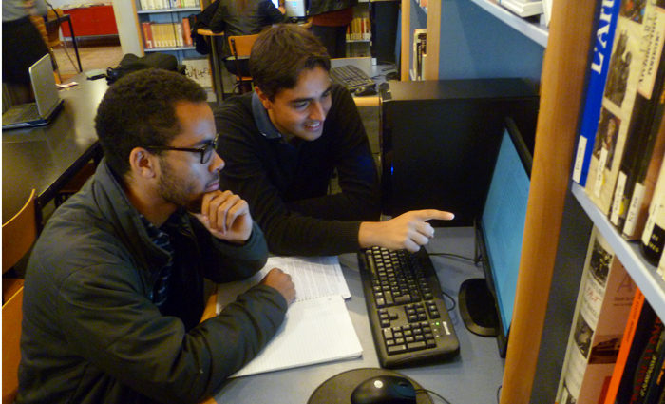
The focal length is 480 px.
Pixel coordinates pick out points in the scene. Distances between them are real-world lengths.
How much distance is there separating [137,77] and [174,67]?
3409 millimetres

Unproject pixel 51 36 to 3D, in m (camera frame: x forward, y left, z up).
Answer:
(5.91, 3.45, 2.03)

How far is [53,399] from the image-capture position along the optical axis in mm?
1022

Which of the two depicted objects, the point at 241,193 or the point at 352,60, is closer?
the point at 241,193

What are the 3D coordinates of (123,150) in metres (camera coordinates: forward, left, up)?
(1.06, 0.46, 0.11)

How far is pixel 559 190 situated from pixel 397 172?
902 mm

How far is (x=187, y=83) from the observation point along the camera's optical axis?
111 centimetres

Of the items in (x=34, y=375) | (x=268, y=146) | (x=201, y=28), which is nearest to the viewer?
(x=34, y=375)

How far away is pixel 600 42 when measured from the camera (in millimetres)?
465

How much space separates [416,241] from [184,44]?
5019mm

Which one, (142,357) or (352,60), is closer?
(142,357)

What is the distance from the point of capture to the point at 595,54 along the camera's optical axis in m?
0.48

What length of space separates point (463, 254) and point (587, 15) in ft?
3.01

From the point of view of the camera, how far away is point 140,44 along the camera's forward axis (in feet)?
17.7

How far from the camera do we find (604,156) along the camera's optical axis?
18.5 inches

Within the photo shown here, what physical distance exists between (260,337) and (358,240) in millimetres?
388

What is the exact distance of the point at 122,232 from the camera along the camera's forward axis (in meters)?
1.02

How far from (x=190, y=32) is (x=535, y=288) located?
5.49 metres

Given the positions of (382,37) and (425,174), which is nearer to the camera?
(425,174)

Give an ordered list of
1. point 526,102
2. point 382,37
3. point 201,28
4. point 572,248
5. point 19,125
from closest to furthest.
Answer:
point 572,248
point 526,102
point 19,125
point 382,37
point 201,28

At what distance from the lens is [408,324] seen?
1022 millimetres

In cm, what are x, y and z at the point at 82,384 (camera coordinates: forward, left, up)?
(101, 52, -38)

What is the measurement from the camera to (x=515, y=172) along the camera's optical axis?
2.90ft
